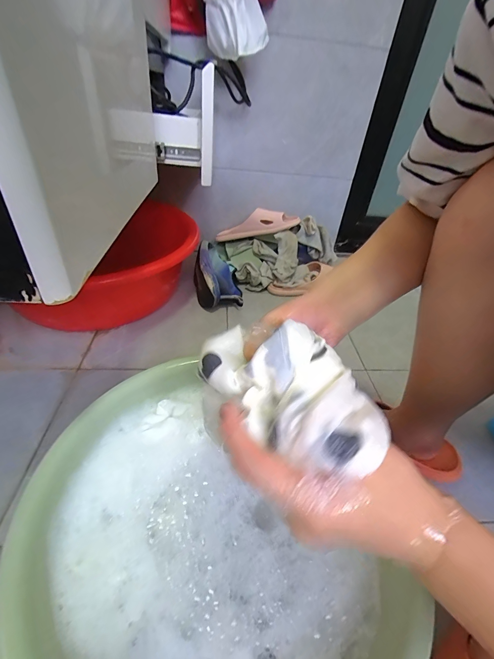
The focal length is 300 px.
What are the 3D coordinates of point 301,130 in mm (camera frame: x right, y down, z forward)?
(155, -564, 859)

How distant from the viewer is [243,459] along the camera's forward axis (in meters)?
0.16

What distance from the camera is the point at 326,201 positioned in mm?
979

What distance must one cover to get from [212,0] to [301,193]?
19.05 inches

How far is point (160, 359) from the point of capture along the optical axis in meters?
0.64

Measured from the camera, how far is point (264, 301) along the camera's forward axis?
2.738 ft

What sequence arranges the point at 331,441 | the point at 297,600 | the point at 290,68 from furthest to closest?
the point at 290,68 > the point at 297,600 > the point at 331,441

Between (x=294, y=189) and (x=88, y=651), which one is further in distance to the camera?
(x=294, y=189)

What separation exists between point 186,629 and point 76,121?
32.15 inches

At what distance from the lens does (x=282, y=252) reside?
873mm

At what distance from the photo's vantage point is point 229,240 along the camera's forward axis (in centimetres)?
94.7

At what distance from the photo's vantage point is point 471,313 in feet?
0.90

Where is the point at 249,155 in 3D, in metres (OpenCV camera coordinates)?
(0.008, -0.501, 0.874)

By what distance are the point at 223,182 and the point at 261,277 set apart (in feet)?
1.02

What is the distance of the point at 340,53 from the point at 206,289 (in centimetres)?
68.5

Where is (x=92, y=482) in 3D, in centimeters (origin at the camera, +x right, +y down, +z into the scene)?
(-17.3, 17.2, 34.1)

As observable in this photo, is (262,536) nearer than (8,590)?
No

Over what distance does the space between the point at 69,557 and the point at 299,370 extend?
0.974 feet

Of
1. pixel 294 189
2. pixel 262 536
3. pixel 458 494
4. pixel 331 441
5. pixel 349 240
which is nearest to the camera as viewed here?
pixel 331 441

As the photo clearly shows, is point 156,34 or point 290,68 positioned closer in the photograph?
point 156,34

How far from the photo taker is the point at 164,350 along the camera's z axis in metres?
0.65

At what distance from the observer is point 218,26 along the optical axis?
63.6 cm

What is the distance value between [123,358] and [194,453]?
13.13 inches
